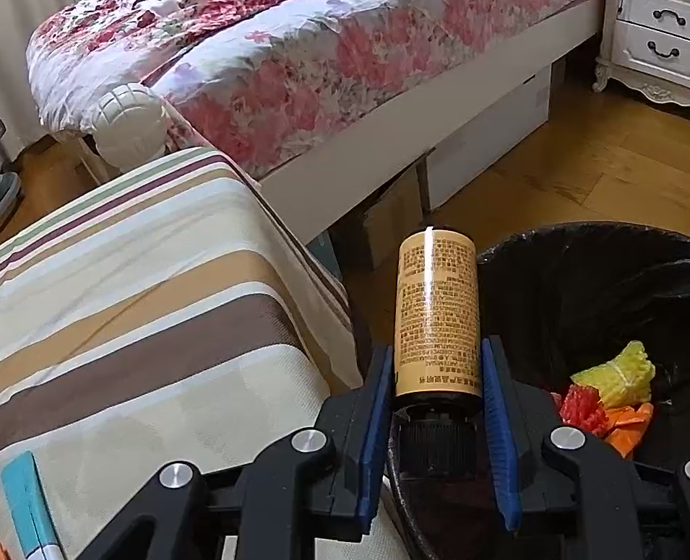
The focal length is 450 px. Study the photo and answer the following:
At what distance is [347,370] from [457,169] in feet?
2.990

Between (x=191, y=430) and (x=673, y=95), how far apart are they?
1.776 m

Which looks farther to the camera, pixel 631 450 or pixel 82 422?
pixel 631 450

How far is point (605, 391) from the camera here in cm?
27.3

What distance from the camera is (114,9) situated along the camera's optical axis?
1175 mm

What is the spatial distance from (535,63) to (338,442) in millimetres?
1298

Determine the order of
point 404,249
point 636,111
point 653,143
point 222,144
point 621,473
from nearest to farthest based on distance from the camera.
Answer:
1. point 621,473
2. point 404,249
3. point 222,144
4. point 653,143
5. point 636,111

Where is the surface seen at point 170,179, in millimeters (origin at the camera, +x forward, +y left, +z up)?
(277, 120, 64)

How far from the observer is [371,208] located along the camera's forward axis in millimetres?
900

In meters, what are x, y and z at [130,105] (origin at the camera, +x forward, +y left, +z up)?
(0.413, 0.241, 0.179)

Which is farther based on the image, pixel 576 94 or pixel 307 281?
pixel 576 94

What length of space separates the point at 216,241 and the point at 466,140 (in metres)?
0.980

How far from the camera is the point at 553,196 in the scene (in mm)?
1094

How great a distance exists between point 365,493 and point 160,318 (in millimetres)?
149

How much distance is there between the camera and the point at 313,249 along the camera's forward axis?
0.842 meters

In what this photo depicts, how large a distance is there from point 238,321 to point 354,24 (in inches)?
23.54

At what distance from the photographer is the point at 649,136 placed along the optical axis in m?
1.187

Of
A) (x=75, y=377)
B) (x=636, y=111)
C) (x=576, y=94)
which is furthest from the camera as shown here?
(x=576, y=94)

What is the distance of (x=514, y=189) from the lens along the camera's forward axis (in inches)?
44.80

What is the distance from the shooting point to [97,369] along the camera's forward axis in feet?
0.585

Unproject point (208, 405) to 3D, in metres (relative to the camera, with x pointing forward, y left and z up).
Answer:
(0.158, 0.053, -0.047)

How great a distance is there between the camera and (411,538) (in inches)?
6.61

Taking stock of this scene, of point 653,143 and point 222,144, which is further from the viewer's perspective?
point 653,143
